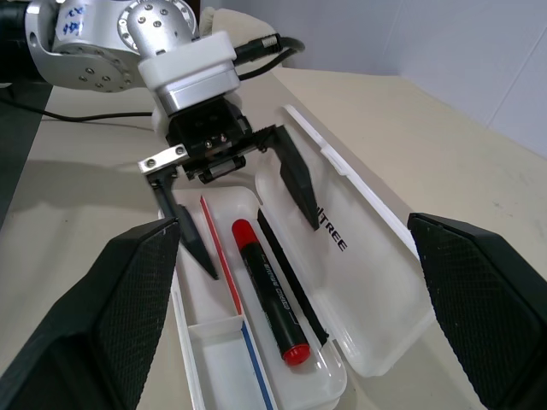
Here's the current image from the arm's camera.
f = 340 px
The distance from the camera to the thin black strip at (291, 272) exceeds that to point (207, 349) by 59 mm.
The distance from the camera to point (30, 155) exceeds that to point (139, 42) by 117 mm.
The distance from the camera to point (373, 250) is 207 mm.
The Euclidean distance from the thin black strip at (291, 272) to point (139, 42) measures 199 mm.
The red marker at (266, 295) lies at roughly 238 mm from the camera.
